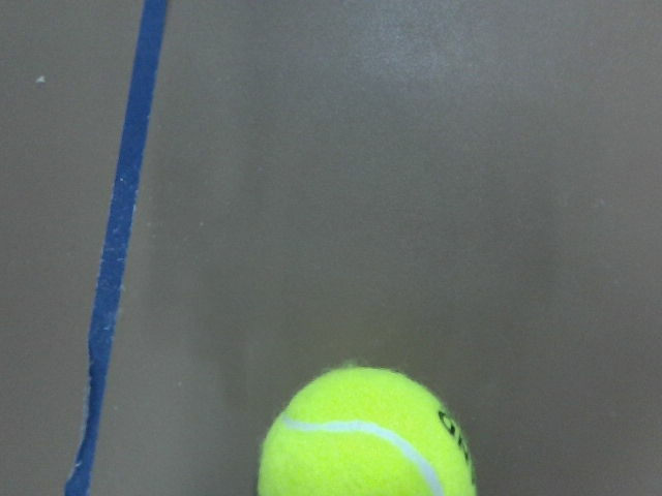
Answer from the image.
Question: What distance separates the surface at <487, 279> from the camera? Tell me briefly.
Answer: From the viewpoint of this photo, the surface at <487, 279> is 7.6in away.

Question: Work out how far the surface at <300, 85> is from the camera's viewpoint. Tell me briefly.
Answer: The surface at <300, 85> sits 7.7in from the camera.

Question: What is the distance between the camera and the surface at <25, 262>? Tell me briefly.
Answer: The camera is separated from the surface at <25, 262> by 7.7in.

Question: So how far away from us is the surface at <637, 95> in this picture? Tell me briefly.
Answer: The camera sees the surface at <637, 95> at a depth of 7.6in.

